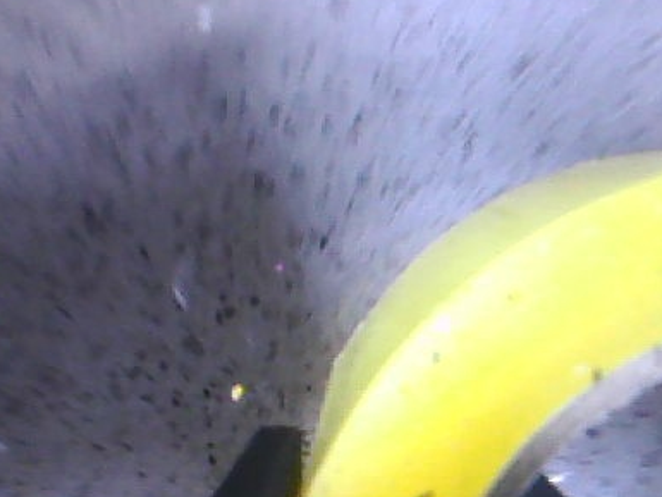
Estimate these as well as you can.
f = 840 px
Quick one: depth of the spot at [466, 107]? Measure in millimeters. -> 168mm
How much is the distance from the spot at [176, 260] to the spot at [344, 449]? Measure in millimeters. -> 98mm
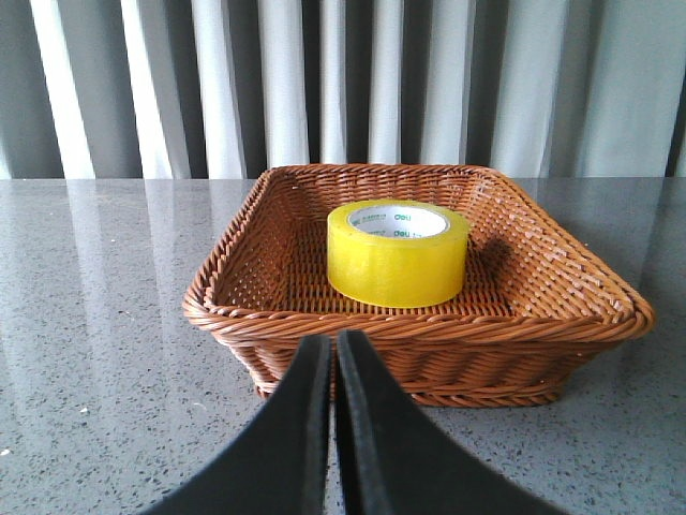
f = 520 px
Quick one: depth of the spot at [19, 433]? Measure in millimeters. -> 277mm
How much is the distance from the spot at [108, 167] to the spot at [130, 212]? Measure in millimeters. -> 191mm
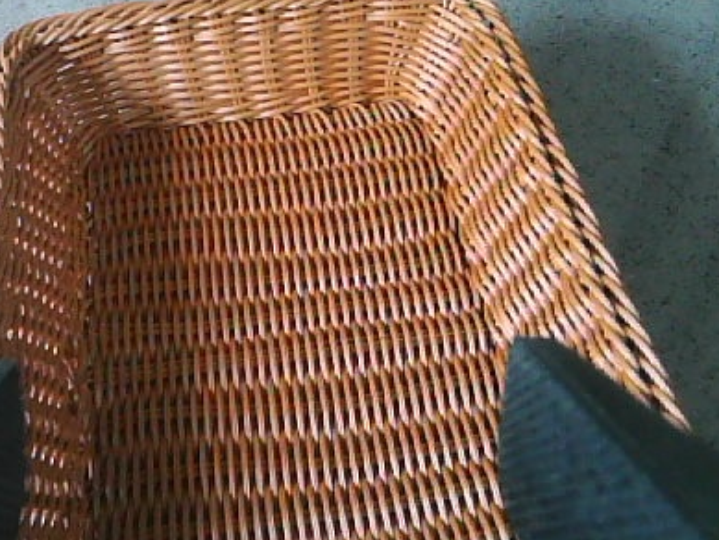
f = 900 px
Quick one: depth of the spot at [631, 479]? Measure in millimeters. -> 87mm
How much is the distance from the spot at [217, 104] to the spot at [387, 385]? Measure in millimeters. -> 171mm
